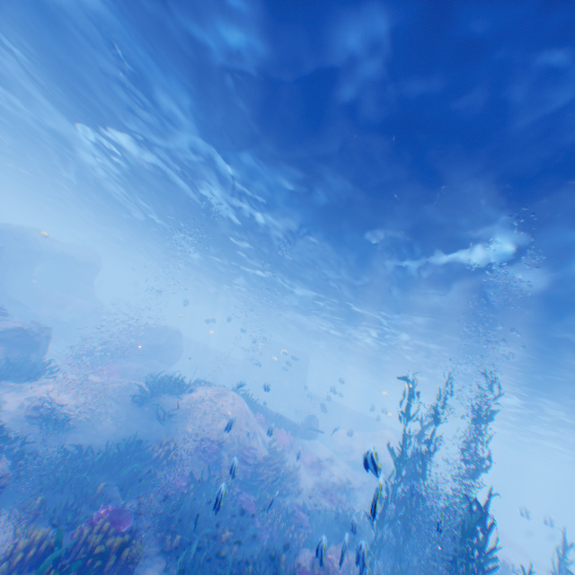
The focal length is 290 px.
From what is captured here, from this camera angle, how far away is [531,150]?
7.00m

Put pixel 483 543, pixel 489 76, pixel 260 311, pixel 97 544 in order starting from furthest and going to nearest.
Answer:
pixel 260 311, pixel 483 543, pixel 97 544, pixel 489 76

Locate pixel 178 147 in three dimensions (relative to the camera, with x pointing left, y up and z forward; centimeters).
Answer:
(501, 641, 1319)

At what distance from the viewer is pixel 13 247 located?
82.6 ft

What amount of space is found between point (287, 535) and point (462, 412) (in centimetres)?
4113

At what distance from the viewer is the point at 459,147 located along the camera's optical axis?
7691 mm

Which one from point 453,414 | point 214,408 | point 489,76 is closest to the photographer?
point 489,76

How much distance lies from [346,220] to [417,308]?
8.36 metres

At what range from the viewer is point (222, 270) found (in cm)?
2881

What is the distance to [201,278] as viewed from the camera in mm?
36406

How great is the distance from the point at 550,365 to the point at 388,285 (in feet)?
34.7

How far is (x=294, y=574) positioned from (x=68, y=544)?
5.91m

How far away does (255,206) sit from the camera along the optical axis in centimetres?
1488

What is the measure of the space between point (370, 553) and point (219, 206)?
54.2ft

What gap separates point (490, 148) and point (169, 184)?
15626 millimetres

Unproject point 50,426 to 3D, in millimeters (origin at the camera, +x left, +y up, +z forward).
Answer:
(8363, -4904, 10156)

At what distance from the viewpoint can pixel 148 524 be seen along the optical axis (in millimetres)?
8727

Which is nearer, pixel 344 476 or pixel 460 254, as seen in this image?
pixel 460 254

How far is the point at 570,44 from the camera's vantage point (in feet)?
17.0

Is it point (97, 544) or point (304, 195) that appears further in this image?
point (304, 195)

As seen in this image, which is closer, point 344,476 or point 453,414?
point 344,476

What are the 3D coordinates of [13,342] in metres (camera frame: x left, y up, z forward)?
(14.21, -2.87, 14.94)

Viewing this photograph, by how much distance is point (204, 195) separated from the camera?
16.2 meters
